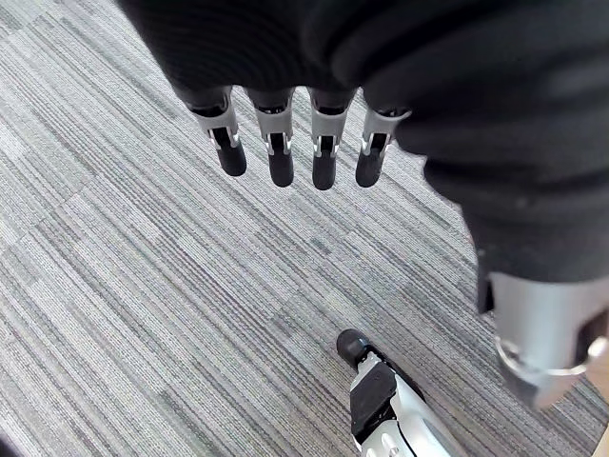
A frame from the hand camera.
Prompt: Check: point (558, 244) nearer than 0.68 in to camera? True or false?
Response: false

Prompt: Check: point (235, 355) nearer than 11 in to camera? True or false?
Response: false

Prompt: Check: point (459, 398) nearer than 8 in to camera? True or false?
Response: false

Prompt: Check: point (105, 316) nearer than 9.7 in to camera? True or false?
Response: false

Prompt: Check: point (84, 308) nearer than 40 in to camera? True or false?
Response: true

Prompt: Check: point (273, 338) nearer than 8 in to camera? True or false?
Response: false

